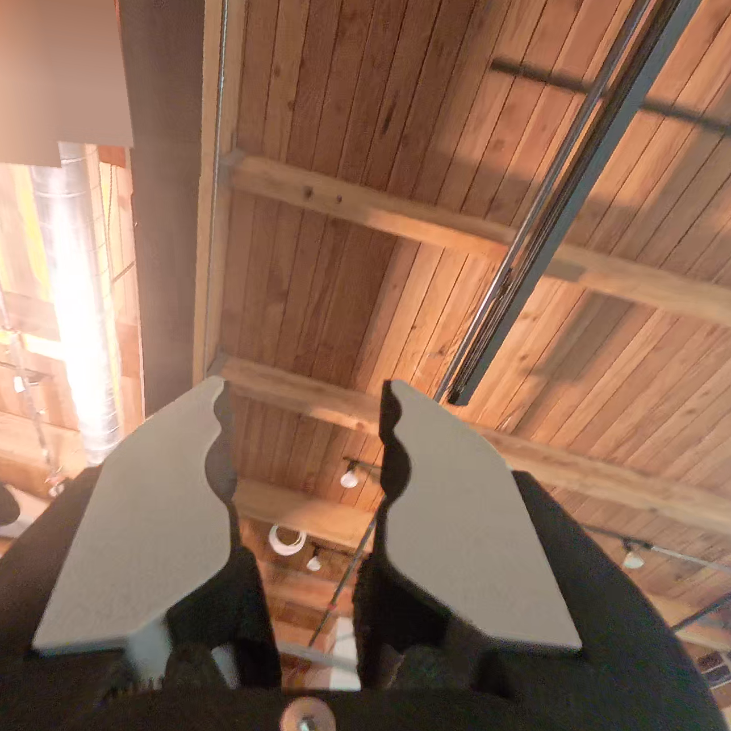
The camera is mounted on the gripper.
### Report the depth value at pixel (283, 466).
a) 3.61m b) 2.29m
a

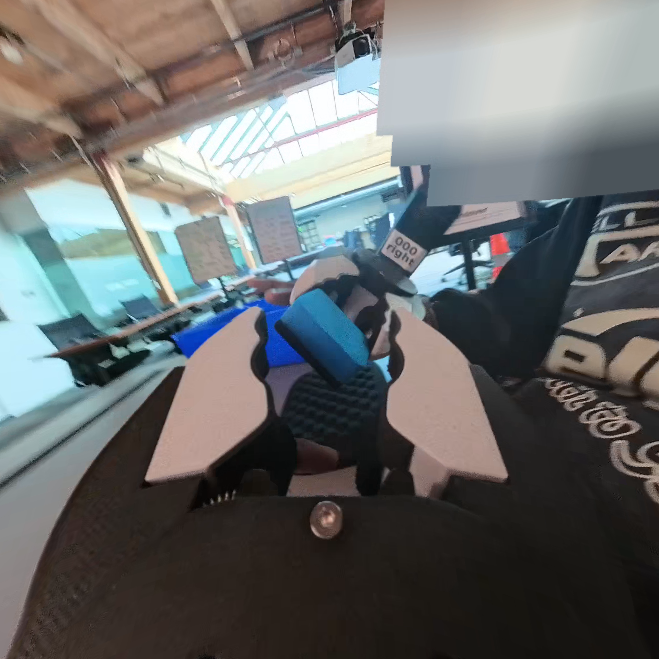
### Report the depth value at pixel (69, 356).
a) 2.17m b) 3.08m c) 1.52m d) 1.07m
a

